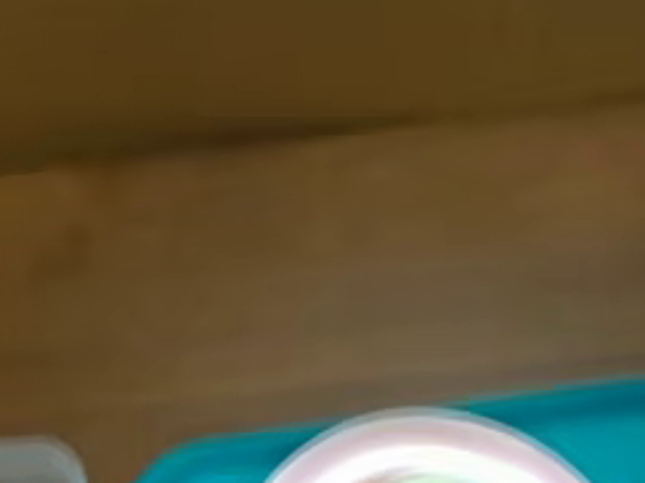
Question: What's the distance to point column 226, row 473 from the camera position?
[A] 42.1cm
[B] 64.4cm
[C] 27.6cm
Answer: A

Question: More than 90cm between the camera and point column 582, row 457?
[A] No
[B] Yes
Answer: A

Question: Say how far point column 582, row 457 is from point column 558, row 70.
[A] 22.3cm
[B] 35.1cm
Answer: A

